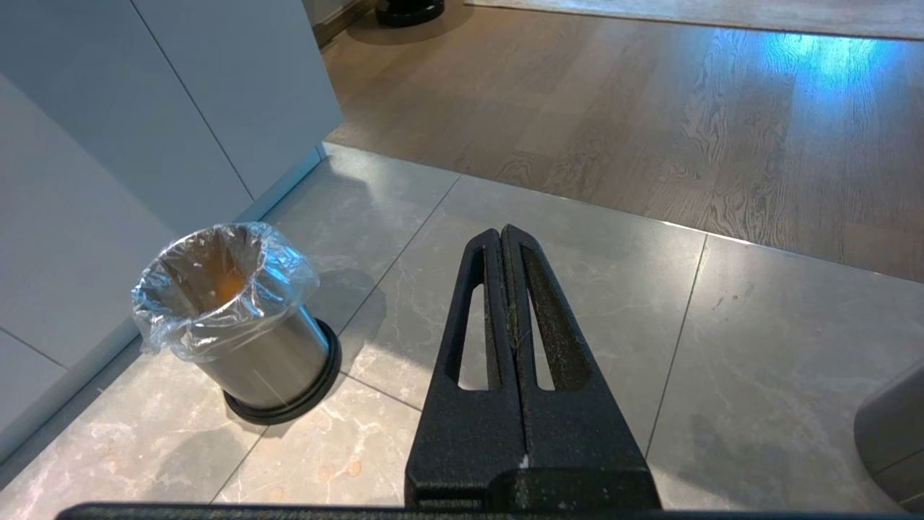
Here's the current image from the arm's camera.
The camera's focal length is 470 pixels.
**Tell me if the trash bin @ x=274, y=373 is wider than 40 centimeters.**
no

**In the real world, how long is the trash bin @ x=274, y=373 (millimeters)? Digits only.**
350

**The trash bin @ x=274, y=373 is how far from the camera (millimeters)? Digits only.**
747

